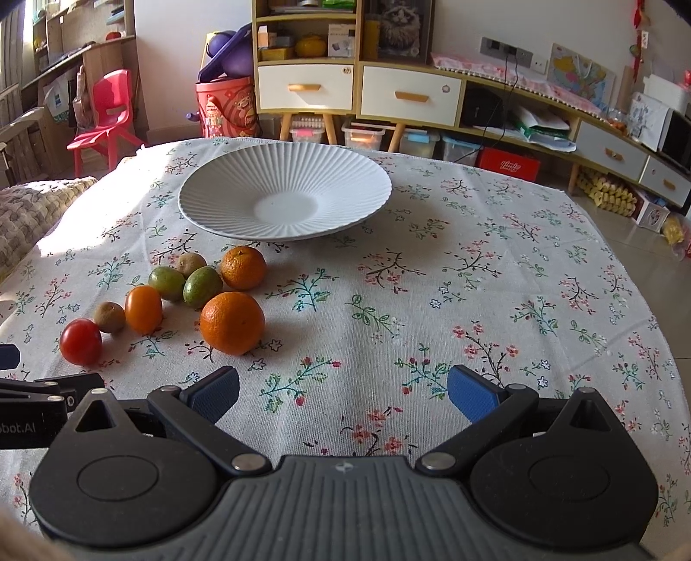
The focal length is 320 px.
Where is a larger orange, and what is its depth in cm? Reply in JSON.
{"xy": [231, 320], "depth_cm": 18.7}
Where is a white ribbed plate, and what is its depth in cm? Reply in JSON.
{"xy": [279, 191], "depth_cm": 34.6}
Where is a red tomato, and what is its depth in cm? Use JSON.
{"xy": [80, 339], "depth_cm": 17.2}
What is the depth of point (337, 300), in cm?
24.0
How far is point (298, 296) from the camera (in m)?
0.245
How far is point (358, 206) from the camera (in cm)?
28.8
